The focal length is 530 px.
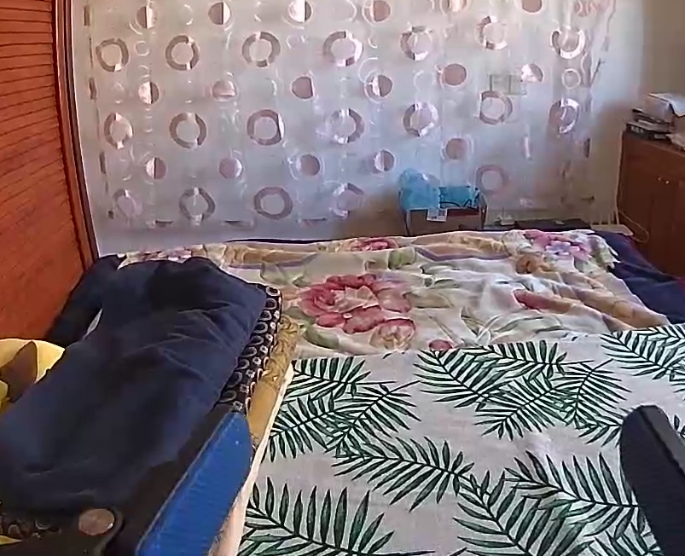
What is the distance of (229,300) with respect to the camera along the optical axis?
454 millimetres

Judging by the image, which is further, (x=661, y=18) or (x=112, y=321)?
(x=661, y=18)

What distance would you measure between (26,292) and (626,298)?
1376 mm

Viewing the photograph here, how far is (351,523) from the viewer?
351 mm

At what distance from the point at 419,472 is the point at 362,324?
0.75 metres

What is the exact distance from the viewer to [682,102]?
5.858ft

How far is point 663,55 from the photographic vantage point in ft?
6.38

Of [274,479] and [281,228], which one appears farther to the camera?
[281,228]

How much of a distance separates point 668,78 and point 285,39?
1.73 meters

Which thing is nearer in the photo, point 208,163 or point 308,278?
point 308,278

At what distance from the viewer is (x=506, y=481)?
0.37m

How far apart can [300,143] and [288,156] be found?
0.235 ft

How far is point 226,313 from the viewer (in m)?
0.44

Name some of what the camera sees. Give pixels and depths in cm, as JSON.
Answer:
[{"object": "bed", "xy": [533, 472], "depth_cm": 37.7}, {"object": "floral blanket", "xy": [448, 293], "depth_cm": 124.7}, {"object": "clothes", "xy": [132, 387], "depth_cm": 35.2}]

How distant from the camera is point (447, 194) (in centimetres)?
212.6

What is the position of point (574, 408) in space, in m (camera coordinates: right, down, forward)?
(0.211, 0.123, 0.443)

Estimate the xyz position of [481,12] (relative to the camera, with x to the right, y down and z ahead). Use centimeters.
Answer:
(52.9, -108.9, 190.8)

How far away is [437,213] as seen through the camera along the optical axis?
204.4 cm
